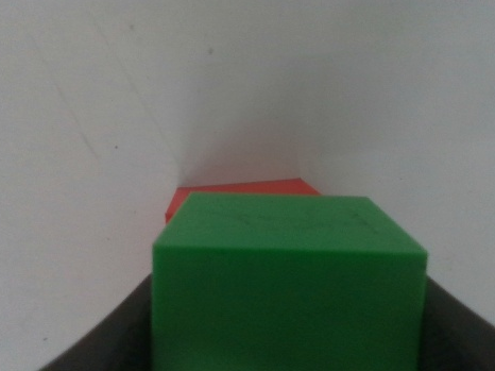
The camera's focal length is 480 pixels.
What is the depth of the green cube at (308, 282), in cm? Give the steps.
Actual span ≈ 5.6 cm
Edge pixels: (153, 282), (426, 282)
Span in pixels = 426 - 153 = 273 px
Distance from the camera = focal length · actual span / span in pixels = 480 · 5.6 / 273 = 9.8 cm
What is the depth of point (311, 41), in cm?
18.7
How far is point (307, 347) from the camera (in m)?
0.099
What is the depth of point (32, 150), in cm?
17.8
